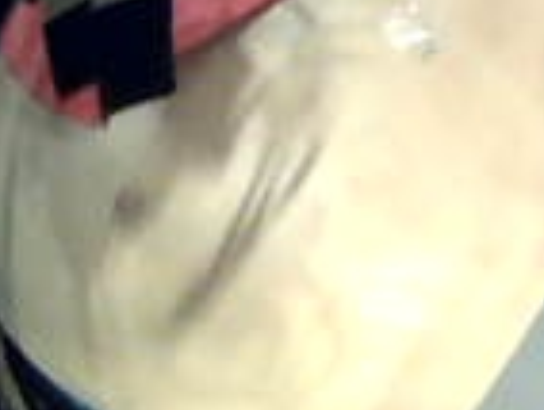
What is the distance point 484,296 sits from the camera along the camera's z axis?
0.635ft

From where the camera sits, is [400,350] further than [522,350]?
No

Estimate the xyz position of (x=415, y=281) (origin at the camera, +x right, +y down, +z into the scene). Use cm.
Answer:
(9.6, 5.6, 18.8)

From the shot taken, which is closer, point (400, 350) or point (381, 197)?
point (381, 197)

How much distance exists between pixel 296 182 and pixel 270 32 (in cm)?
8.0

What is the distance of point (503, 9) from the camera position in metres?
0.131

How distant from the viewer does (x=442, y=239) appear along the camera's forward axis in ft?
0.586

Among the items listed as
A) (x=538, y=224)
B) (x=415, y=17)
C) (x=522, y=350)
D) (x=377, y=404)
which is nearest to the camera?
(x=415, y=17)

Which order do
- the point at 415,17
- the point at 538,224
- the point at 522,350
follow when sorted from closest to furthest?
the point at 415,17 < the point at 538,224 < the point at 522,350

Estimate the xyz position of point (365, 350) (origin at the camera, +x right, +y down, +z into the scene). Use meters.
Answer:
(0.059, 0.110, 0.204)

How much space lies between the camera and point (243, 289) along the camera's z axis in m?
0.190

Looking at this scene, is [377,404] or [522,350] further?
[522,350]

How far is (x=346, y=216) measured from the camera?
0.577 feet

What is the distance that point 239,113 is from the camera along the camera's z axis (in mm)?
163

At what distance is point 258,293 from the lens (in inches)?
7.50

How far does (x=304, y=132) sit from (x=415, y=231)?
0.095 m

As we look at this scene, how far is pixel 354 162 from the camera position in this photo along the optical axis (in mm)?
167

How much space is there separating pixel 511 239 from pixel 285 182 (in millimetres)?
184

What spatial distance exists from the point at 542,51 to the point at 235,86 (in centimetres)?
21.2

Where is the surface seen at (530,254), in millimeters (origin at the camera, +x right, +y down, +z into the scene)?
(218, 48, 181)

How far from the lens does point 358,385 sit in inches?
8.46

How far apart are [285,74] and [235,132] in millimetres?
38

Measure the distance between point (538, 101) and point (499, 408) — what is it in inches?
32.36
